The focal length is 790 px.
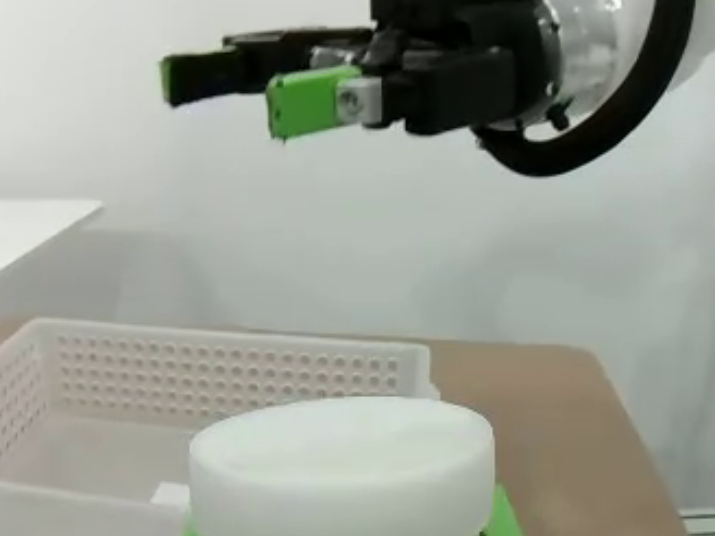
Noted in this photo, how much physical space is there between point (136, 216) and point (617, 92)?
116.8 centimetres

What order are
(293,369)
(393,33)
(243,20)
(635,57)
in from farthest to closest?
(243,20) > (293,369) > (635,57) > (393,33)

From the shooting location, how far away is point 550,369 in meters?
0.703

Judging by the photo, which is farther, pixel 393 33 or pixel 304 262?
pixel 304 262

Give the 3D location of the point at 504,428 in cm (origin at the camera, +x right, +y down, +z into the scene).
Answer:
(11.3, 12.2, 59.1)

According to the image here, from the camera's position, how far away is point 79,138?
1.366 metres

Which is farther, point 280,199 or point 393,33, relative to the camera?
point 280,199

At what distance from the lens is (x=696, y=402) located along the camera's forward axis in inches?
60.48

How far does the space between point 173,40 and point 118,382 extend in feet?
2.971

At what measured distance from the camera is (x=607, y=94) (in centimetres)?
41.0

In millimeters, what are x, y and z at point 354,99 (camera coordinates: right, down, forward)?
(-1, -61, 282)

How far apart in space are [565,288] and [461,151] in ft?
1.102

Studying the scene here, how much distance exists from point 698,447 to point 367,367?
4.276 feet

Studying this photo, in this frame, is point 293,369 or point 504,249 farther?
point 504,249

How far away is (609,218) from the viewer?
142.3cm

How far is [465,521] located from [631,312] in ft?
4.815

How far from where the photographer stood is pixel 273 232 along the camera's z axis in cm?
141.7

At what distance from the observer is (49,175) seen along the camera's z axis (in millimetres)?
1391

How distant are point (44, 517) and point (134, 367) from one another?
202 mm

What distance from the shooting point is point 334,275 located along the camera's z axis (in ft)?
4.735

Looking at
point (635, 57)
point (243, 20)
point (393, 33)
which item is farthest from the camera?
point (243, 20)

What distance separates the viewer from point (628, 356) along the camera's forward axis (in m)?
1.512

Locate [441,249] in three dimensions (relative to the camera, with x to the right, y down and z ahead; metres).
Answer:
(0.152, -0.034, 1.431)
